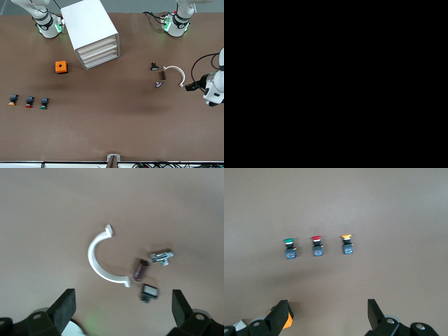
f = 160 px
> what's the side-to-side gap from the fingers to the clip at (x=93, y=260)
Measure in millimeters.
left: 110
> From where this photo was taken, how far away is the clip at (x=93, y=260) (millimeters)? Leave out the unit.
480
